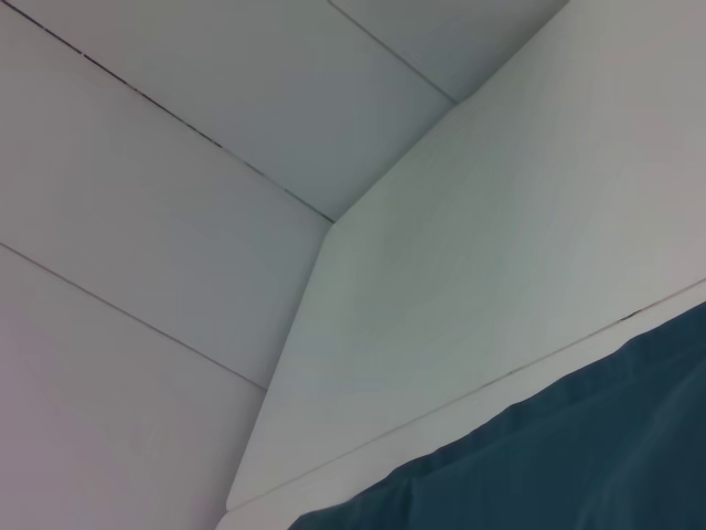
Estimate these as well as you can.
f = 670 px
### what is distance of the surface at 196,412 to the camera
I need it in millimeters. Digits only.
1034

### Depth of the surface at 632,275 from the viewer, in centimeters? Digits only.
47.4

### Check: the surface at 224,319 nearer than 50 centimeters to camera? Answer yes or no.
no

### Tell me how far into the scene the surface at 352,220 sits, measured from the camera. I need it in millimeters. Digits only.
1236

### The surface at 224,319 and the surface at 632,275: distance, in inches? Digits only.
30.5

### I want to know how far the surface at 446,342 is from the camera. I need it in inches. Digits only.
25.9

